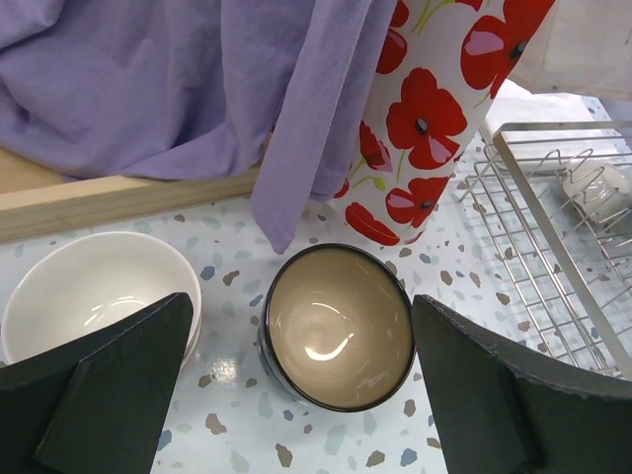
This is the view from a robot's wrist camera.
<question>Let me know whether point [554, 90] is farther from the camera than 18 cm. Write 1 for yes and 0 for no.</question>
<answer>1</answer>
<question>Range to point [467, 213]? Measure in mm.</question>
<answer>507</answer>
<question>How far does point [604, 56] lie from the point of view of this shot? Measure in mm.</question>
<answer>263</answer>
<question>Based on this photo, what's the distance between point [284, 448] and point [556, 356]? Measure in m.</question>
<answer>0.327</answer>
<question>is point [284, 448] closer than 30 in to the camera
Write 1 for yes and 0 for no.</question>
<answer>1</answer>
